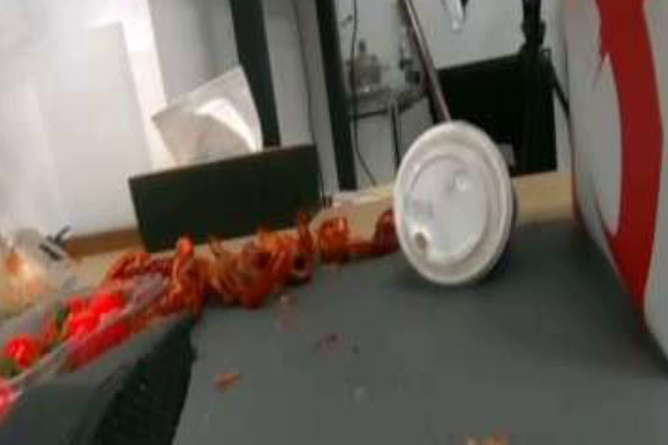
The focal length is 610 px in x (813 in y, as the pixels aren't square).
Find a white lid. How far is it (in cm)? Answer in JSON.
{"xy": [454, 200], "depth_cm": 44.6}
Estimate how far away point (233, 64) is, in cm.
105.8
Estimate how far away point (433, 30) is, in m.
2.767
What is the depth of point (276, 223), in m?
0.784
